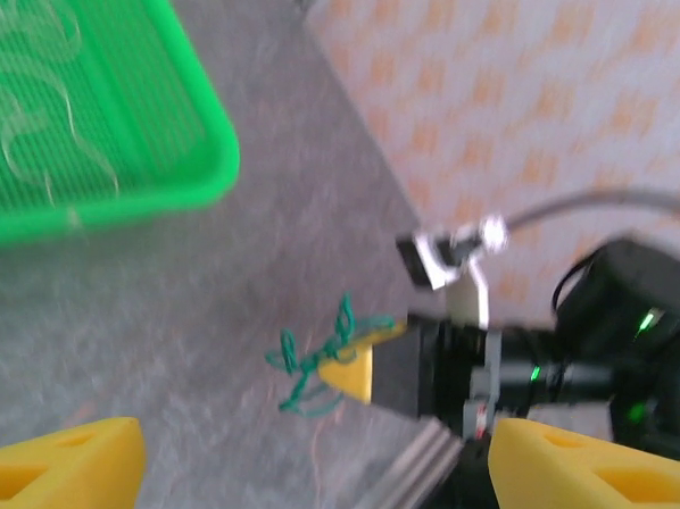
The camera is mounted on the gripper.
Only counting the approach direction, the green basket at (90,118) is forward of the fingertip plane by 13.6 inches.
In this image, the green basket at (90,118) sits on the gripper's left.
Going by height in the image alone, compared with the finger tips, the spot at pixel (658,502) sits lower.
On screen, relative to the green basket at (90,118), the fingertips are lower.
